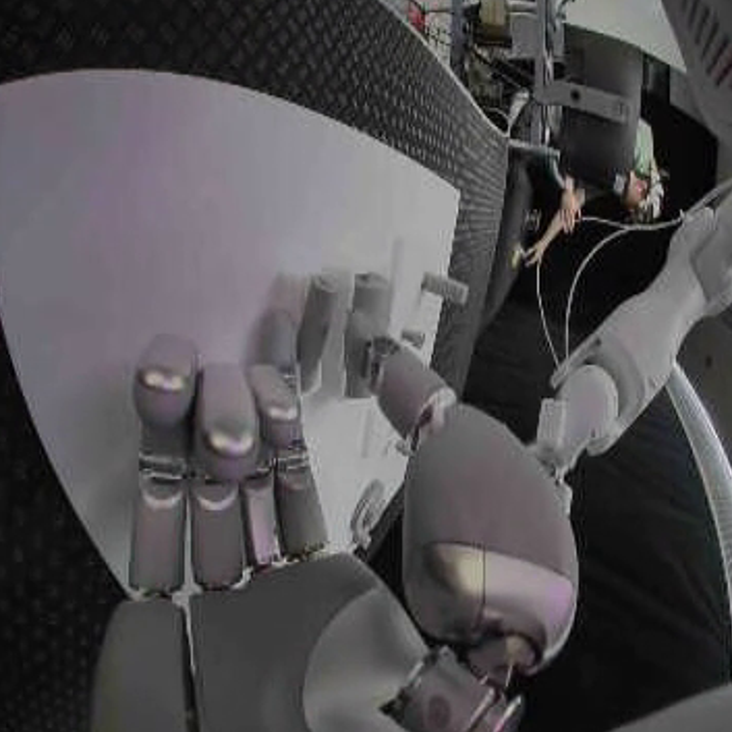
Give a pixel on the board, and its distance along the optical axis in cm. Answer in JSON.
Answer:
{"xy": [154, 189], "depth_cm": 6.8}

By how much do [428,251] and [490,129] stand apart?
28.4 cm

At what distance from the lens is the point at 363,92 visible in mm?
137

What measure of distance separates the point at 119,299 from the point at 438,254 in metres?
0.291

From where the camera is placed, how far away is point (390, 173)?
7.03 inches

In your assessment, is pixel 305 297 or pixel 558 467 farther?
pixel 558 467

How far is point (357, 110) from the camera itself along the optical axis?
0.138m

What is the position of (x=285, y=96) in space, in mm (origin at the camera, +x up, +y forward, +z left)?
(96, 98, 32)

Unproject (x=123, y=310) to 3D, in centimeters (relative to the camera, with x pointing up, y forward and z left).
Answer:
(1.7, 6.9, 8.0)

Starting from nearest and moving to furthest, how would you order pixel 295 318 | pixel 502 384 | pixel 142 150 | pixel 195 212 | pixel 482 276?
pixel 142 150, pixel 195 212, pixel 295 318, pixel 482 276, pixel 502 384

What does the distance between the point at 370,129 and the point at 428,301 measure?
0.177 meters

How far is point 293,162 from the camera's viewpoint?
0.368 ft

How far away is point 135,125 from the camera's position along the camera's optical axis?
0.055m

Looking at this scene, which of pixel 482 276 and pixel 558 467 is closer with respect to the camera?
pixel 558 467

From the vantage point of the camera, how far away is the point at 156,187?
0.224 feet

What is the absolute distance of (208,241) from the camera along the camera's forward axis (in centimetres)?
9.0

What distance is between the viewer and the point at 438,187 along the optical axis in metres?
0.253

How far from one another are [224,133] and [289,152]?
0.033 metres
